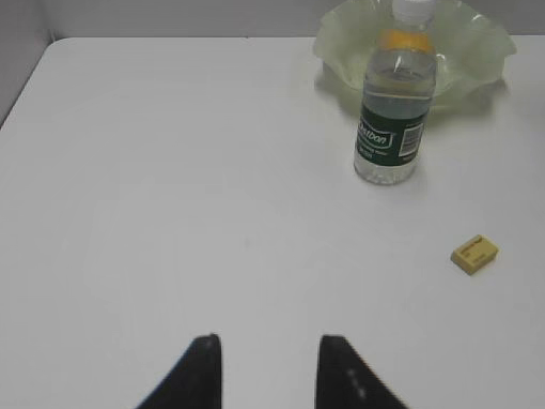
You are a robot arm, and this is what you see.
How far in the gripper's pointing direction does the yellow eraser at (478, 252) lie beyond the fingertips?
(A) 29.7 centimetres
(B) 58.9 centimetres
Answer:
A
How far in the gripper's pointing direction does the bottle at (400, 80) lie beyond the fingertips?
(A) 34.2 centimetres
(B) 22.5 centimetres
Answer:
A
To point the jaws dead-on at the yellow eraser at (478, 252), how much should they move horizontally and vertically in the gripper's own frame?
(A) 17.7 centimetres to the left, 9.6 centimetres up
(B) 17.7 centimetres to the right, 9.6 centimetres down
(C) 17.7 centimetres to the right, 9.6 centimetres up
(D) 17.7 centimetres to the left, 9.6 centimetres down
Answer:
B
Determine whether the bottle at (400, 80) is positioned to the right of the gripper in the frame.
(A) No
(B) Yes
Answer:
B
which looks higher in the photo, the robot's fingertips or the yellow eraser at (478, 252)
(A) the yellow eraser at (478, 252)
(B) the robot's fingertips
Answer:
A
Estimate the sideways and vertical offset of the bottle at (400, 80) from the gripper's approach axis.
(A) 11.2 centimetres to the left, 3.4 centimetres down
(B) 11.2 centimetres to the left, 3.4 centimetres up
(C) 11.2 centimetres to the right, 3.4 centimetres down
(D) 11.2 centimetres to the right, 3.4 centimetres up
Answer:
D
